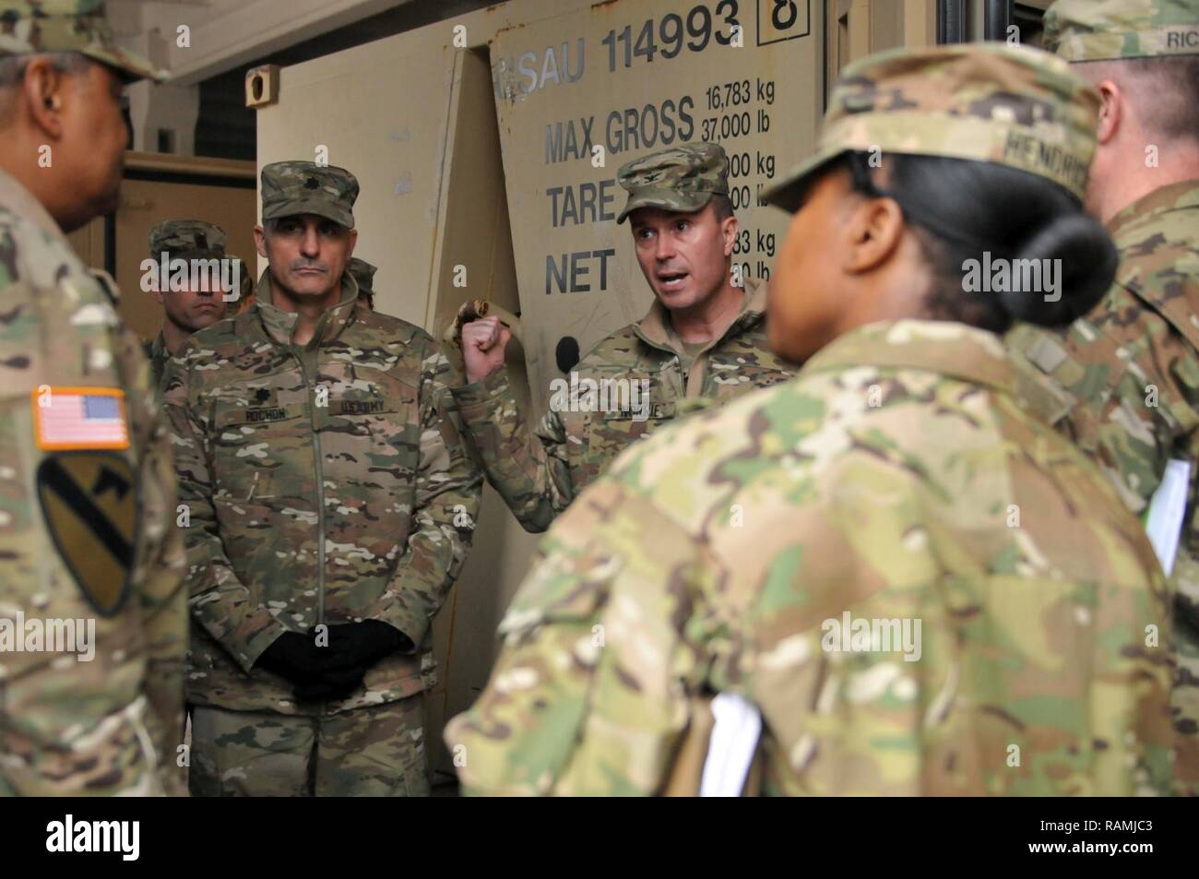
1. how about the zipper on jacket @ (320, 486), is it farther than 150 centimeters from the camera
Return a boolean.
True
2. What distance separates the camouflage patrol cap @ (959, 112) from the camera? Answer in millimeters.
The camera is 1626 millimeters from the camouflage patrol cap @ (959, 112).
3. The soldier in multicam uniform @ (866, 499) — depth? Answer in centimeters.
Depth: 152.4 centimeters.
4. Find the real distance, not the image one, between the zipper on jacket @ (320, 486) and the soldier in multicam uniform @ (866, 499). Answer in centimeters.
About 180.6 centimeters.
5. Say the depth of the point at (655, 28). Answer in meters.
Maybe 3.625 meters.
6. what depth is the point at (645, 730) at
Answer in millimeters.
Maybe 1514 millimeters.
